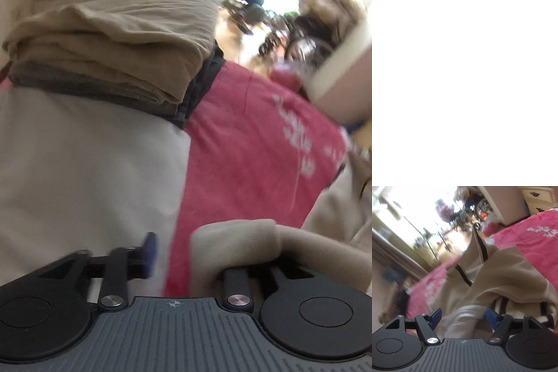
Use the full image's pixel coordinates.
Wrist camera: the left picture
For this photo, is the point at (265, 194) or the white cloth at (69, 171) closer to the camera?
The white cloth at (69, 171)
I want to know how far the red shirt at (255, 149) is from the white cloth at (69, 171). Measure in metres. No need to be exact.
Approximately 0.27m
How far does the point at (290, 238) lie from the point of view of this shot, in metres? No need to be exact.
Approximately 0.09m
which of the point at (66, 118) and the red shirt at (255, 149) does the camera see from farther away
The red shirt at (255, 149)
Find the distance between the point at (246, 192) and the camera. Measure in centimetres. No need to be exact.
Approximately 30cm
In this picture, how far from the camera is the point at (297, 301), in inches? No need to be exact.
Approximately 2in
